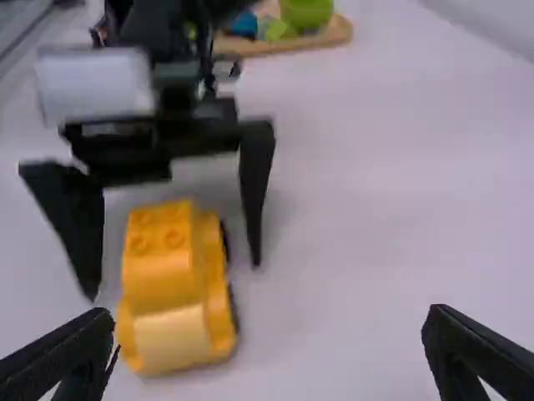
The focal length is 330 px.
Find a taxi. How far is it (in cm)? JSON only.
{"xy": [170, 288], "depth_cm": 15.0}
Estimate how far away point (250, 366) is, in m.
0.17
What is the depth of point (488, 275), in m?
0.20
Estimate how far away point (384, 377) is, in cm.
16.3
